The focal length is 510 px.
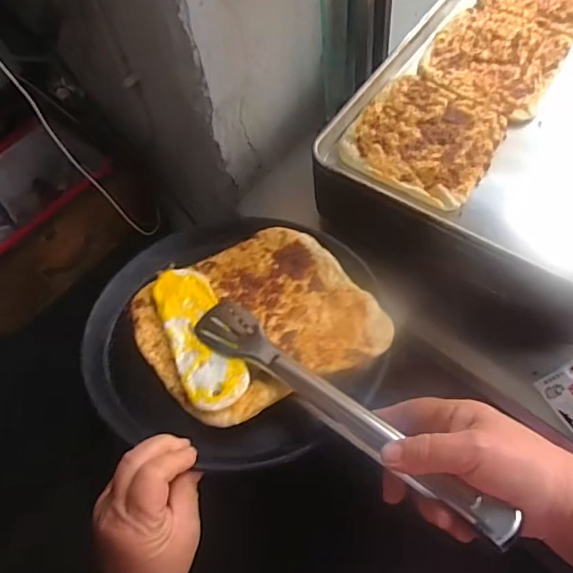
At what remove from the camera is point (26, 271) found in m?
0.778

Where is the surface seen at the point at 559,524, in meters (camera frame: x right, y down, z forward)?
(0.152, 0.133, 0.270)

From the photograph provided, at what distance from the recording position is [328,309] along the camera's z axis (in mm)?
438

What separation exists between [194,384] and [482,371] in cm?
38.8

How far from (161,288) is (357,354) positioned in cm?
19.0

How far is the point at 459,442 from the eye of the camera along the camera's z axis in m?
0.287

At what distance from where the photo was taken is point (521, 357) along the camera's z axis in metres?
0.620

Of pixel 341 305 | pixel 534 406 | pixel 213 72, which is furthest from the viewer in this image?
pixel 213 72

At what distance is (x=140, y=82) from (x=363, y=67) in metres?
0.330

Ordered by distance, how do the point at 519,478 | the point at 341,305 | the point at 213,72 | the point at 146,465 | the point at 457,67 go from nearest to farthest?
the point at 519,478
the point at 146,465
the point at 341,305
the point at 213,72
the point at 457,67

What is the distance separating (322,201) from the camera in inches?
28.04

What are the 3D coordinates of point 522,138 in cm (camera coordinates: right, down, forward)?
(33.4, -20.5, 72.0)

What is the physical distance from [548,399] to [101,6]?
0.711 meters

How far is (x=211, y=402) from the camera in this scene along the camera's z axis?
1.261 feet

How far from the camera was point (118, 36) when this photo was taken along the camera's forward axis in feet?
2.245

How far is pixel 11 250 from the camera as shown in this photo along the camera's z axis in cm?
73.7

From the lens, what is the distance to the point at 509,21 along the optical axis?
0.757 m

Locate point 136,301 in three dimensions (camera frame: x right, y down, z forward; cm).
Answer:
(-13.6, 1.5, 47.1)

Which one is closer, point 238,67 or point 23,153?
point 238,67

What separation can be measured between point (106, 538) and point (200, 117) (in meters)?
0.533

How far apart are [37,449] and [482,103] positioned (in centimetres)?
123.2

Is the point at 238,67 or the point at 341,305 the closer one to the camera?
the point at 341,305

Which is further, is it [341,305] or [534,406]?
[534,406]
